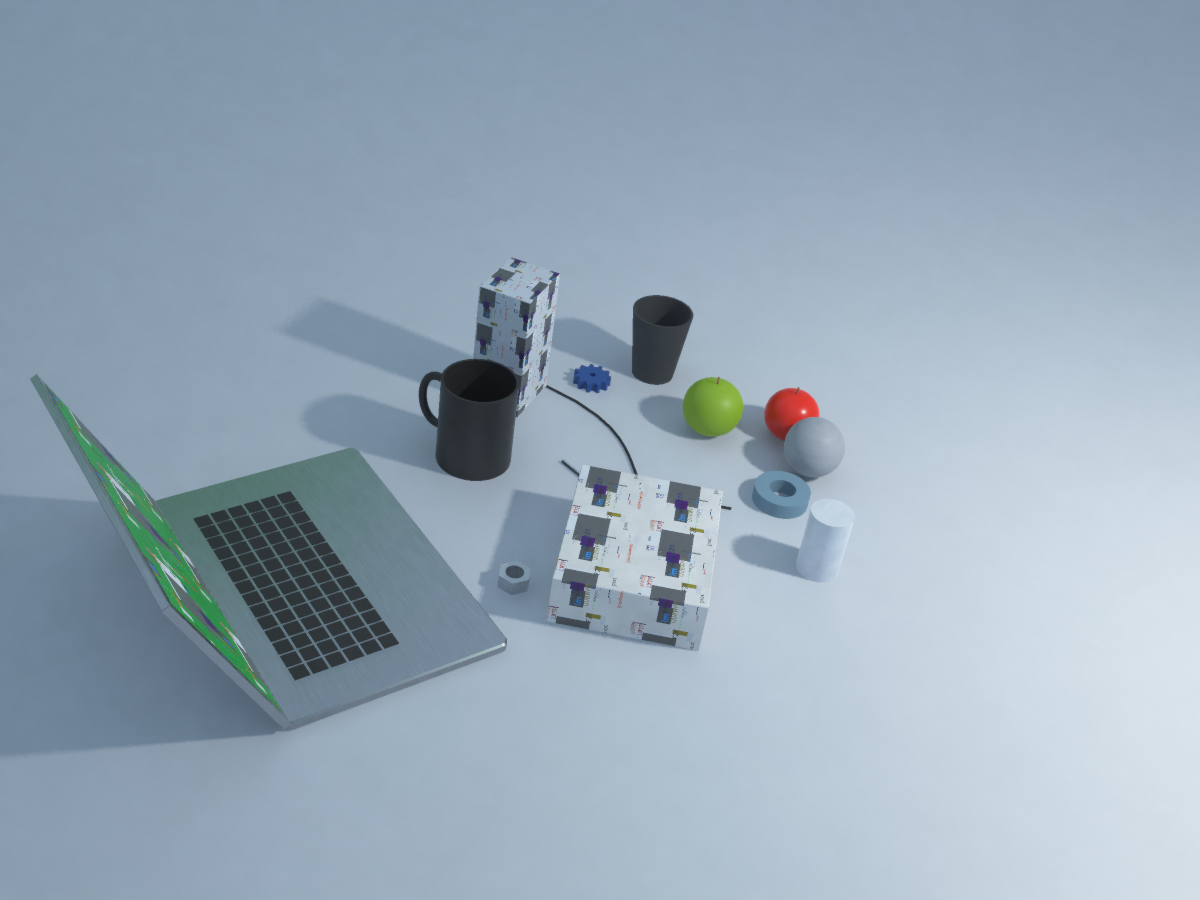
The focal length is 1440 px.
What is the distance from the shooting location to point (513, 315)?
1700 millimetres

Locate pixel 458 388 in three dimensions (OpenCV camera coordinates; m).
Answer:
(-0.166, -0.072, 1.686)

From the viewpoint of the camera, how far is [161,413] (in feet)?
5.574

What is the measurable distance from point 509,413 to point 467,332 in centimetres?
31.4

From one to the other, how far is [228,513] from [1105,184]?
1.729m

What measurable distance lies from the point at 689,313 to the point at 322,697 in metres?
0.740

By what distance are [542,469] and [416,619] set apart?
0.308 m

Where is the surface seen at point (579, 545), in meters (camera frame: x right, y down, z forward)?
(-0.021, 0.100, 1.509)

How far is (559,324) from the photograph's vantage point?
1.964 metres

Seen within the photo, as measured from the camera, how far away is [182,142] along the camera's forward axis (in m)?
2.250

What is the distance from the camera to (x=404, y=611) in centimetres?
147.0

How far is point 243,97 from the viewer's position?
240.5 cm

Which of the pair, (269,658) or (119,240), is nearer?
(269,658)

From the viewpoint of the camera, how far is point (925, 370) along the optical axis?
1987 mm

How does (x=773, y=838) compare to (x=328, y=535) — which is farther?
(x=328, y=535)

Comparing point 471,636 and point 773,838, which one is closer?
point 773,838

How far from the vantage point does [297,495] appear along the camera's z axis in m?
1.593
